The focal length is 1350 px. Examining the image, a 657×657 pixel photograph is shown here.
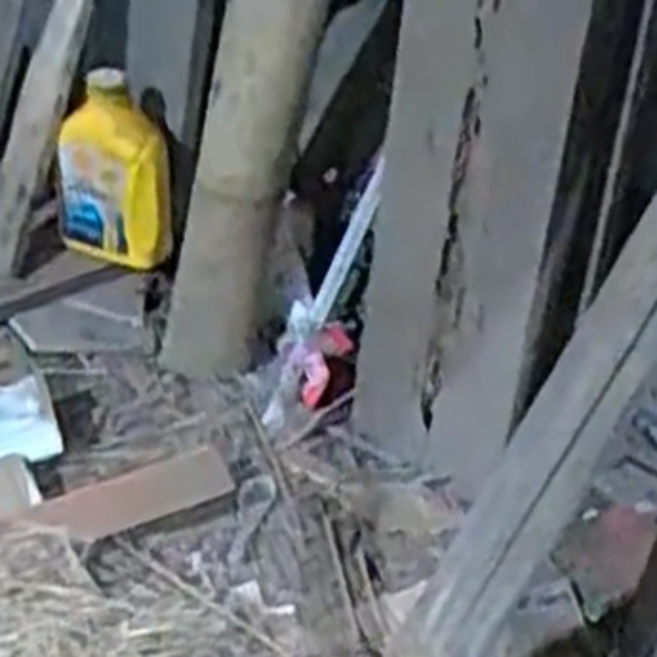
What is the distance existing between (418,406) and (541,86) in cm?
31.7

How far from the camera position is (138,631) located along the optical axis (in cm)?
99.4

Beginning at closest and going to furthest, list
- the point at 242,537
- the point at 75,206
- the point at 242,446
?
1. the point at 242,537
2. the point at 242,446
3. the point at 75,206

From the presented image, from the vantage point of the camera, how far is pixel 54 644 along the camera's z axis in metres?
0.975

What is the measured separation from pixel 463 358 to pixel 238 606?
0.280 meters

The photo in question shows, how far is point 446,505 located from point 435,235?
23.2cm

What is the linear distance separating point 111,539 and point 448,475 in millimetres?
285

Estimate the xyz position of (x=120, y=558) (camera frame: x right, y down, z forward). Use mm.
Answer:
(-167, 187, 1125)

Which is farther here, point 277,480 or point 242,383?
point 242,383

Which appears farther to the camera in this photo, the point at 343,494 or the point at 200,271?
the point at 200,271

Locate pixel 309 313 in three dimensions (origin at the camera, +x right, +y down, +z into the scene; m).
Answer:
(-0.018, -0.015, 1.333)

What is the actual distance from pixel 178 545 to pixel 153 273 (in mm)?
354

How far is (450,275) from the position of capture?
116.3 cm

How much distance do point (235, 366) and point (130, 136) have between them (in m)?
0.247

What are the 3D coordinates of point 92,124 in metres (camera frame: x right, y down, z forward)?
(-0.227, -0.197, 1.326)

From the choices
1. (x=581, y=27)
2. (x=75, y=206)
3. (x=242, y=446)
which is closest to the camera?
(x=581, y=27)

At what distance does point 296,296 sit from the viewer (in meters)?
1.336

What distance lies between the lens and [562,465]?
781 millimetres

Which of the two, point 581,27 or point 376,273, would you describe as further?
point 376,273

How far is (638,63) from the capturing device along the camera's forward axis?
3.251 feet

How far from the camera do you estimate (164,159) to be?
1.352 metres

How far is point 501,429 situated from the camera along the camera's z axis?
1141 millimetres

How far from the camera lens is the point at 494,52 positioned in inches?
39.89
